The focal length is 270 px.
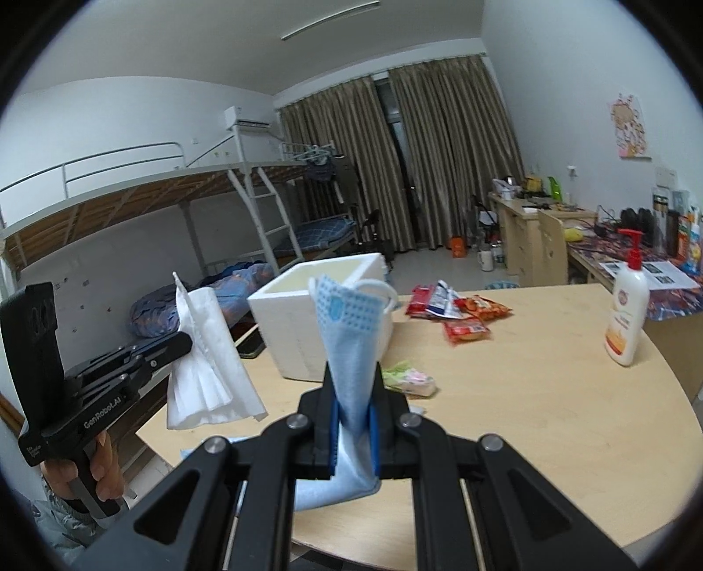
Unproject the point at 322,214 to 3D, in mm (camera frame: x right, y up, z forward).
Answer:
(-444, 1306, 3981)

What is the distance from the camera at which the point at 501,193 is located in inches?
82.39

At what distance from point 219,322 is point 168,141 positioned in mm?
3048

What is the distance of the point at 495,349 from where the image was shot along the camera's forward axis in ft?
1.267

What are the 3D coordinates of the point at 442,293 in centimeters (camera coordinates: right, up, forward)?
(19.2, 1.2, 54.8)

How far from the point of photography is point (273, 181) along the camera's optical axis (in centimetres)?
325.8

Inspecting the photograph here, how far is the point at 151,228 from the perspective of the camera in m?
1.930

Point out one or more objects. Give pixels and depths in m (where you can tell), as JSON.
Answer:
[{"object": "small pastel packet", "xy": [409, 377], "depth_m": 0.343}, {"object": "round wooden table", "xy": [527, 417], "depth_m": 0.251}, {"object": "blue face mask", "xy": [347, 325], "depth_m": 0.088}, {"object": "lotion pump bottle", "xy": [626, 316]}, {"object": "tissue", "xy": [207, 364], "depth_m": 0.175}]

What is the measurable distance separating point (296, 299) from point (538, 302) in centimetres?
48.0

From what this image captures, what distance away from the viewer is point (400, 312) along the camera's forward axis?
58.1cm

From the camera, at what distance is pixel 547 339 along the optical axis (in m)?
0.363

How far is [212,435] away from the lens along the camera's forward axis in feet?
1.121

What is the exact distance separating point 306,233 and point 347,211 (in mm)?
675

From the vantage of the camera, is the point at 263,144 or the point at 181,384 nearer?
the point at 181,384

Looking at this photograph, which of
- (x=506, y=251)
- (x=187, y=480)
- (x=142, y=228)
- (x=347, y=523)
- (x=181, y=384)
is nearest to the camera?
(x=187, y=480)

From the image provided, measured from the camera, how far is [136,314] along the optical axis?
5.337 ft

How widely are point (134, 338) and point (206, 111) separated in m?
2.711

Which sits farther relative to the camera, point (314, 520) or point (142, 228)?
point (142, 228)
